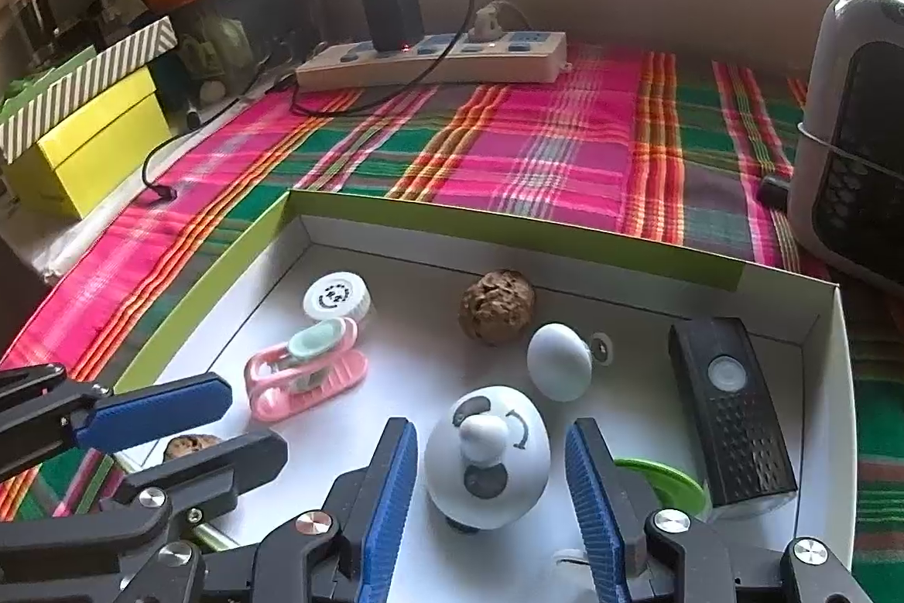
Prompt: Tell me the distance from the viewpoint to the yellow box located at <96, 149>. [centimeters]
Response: 32.8 centimeters

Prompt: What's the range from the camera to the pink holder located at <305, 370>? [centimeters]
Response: 15.9 centimeters

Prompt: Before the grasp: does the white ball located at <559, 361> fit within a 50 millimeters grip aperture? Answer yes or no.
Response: yes

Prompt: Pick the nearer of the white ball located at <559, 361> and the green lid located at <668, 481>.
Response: the green lid

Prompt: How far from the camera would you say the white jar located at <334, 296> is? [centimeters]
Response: 18.1 centimeters

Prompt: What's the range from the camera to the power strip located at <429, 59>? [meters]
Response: 0.361 meters

